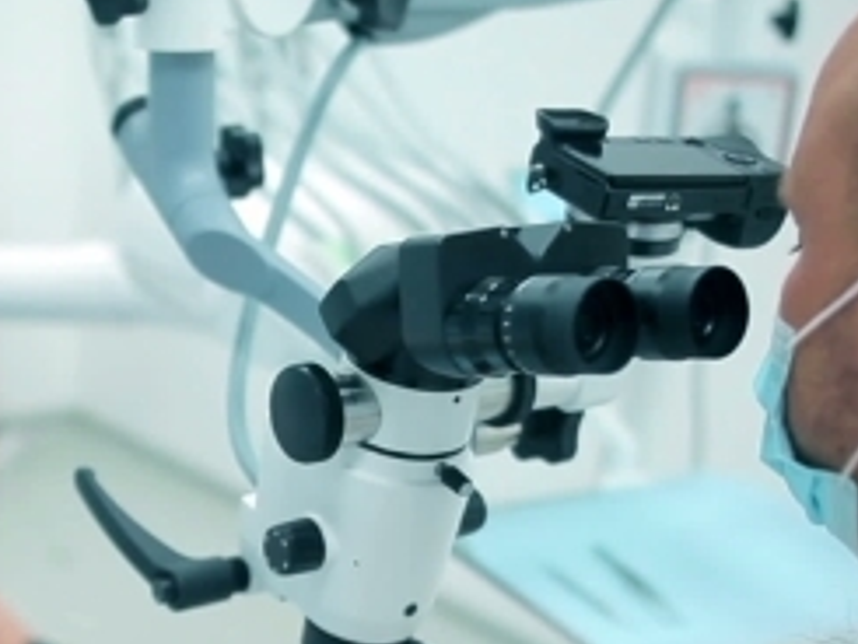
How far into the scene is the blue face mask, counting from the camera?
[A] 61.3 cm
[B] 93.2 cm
[B] 93.2 cm
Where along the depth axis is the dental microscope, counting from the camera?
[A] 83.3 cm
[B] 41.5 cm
[A] 83.3 cm
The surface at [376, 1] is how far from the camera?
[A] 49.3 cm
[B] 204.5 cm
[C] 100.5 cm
[C] 100.5 cm
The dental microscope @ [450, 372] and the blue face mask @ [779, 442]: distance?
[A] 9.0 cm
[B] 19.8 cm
[B] 19.8 cm
